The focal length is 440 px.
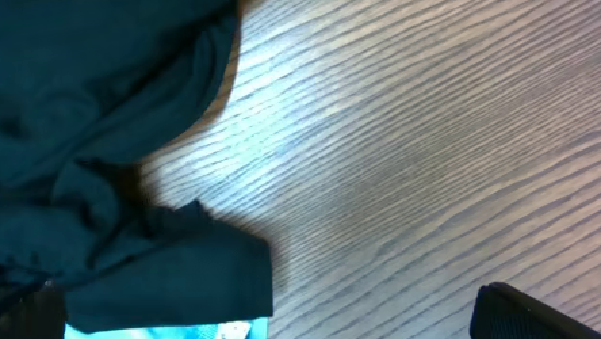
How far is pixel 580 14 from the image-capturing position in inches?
11.78

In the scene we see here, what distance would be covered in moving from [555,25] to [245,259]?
259 mm

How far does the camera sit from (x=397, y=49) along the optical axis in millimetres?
301

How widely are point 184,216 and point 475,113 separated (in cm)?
21.2

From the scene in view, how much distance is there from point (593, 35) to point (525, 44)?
0.144 ft

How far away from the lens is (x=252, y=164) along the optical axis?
1.005 ft

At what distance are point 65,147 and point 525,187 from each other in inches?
12.34

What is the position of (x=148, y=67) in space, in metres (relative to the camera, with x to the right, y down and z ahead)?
(-0.106, -0.071, 0.295)

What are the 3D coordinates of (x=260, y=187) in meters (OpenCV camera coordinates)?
(-0.028, 0.013, 0.307)

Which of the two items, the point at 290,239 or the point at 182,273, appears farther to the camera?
the point at 290,239

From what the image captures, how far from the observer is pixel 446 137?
30.4 cm

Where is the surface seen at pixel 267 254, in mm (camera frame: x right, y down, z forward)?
(-23, 57, 299)

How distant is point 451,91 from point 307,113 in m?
0.098

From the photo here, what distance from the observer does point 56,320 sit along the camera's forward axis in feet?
0.299

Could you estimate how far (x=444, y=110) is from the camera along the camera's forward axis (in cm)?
30.3

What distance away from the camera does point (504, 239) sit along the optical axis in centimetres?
30.7

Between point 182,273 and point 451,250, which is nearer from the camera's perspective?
point 182,273

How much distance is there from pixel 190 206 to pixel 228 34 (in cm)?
12.3

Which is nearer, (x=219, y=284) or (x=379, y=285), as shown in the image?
(x=219, y=284)

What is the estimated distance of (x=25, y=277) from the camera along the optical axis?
0.955ft

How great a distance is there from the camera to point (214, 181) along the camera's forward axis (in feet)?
1.008
